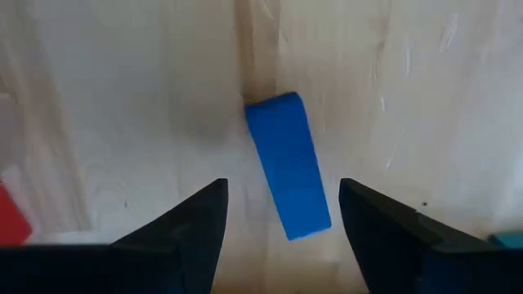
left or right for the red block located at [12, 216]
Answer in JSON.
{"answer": "left"}
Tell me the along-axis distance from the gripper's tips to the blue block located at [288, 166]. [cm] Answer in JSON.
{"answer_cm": 1.6}
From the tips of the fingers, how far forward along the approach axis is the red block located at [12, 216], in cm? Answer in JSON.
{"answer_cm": 1.2}
